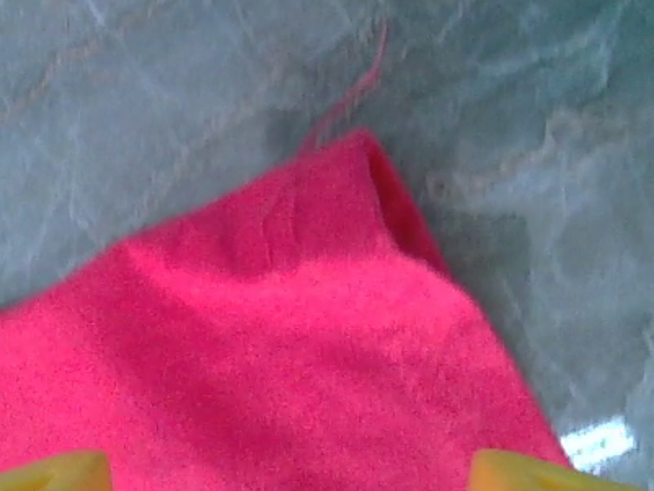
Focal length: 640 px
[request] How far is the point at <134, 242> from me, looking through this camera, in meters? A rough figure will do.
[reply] About 0.12 m.
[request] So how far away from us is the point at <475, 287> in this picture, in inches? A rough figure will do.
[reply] About 5 in.
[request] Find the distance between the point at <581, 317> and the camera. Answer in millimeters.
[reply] About 122 mm.
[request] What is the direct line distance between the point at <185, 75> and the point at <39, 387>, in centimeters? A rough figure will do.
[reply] About 7 cm.
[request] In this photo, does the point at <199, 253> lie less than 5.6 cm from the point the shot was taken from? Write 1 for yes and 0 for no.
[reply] 0
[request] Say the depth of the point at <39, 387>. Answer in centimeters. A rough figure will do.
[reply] About 13 cm.
